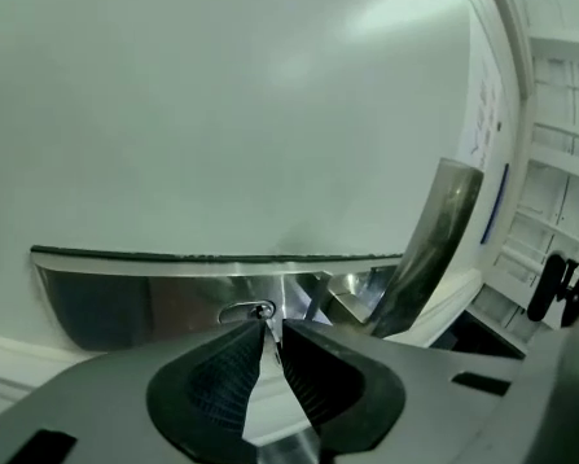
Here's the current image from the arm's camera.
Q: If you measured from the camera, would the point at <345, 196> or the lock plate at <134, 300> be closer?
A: The lock plate at <134, 300>.
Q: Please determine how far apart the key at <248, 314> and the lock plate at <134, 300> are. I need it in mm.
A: 63 millimeters.
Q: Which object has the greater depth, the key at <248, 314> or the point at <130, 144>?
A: The key at <248, 314>.
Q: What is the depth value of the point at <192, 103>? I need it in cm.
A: 6.6 centimeters.
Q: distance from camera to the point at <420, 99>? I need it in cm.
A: 12.9 centimeters.
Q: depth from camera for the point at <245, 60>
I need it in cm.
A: 6.8 centimeters.
